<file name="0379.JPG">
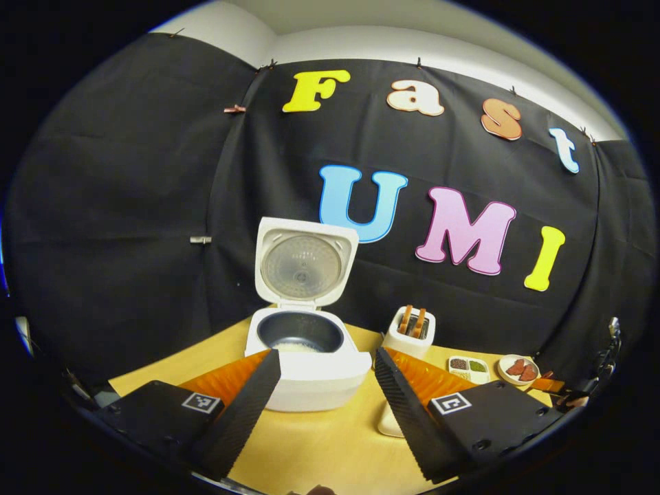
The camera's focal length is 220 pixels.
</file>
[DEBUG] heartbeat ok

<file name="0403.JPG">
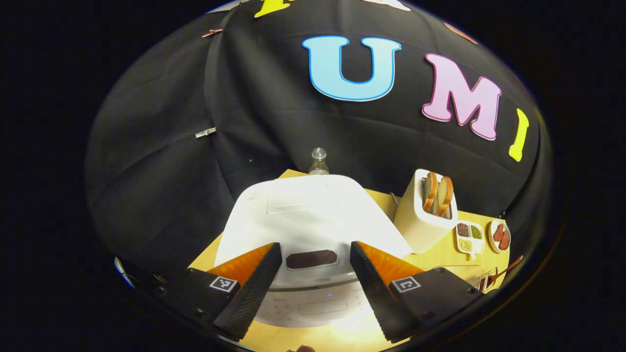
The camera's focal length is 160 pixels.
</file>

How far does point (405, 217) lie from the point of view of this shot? 32.5 cm.
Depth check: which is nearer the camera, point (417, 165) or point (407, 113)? Point (407, 113).
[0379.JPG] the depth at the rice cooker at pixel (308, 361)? 30.5 cm.
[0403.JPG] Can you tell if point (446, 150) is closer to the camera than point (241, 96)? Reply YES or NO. YES.
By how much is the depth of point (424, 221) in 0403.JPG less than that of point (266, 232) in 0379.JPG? 22.4 cm.
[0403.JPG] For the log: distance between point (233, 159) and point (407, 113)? 74.8 cm.
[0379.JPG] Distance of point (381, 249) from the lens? 75.7 cm.
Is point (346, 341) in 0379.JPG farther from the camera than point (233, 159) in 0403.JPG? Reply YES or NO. NO.
